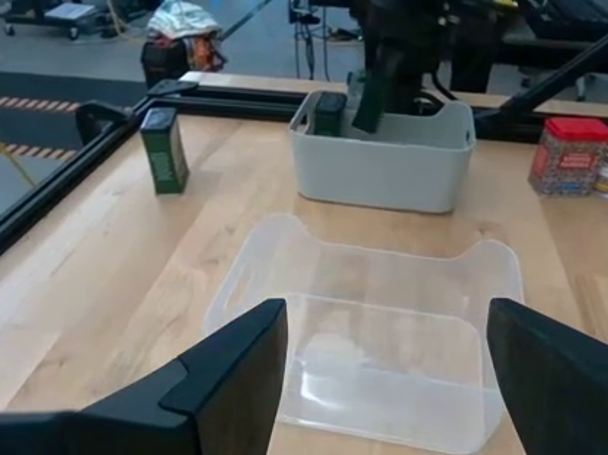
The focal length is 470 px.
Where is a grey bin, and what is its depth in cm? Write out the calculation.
Pixel: (393, 167)
Endpoints: (292, 146), (468, 159)
Size in the image = √((468 - 292)² + (159 - 146)²) = 176 px
Real size ≈ 17.8 cm
Distance from the camera = focal length · real size / size in the image = 470 · 17.8 / 176 = 47.5 cm
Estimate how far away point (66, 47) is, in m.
3.581
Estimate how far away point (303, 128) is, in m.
0.547
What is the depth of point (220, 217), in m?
0.506
